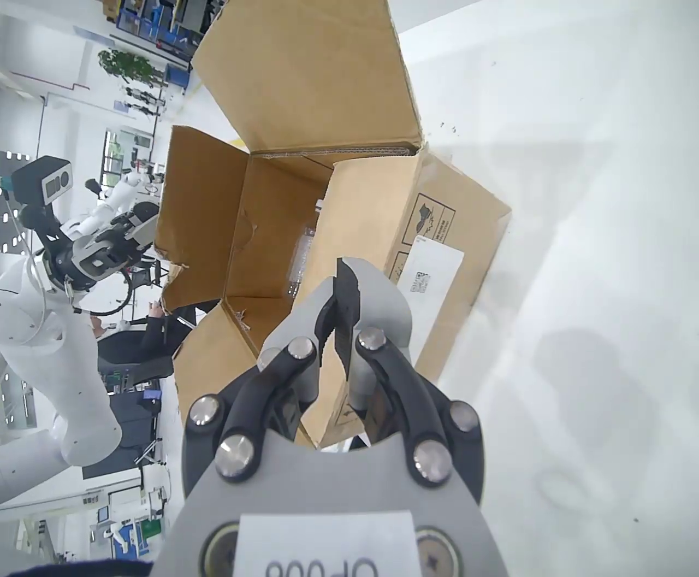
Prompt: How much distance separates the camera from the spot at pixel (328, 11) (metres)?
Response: 0.12 metres.

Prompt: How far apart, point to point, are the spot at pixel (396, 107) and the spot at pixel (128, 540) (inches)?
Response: 291 inches.

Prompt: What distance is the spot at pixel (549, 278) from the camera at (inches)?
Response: 9 inches.

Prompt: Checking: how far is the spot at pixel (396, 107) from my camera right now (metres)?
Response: 0.14 metres.

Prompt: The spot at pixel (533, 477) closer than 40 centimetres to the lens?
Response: Yes.

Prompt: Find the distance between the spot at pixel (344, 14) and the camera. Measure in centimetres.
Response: 12 centimetres.

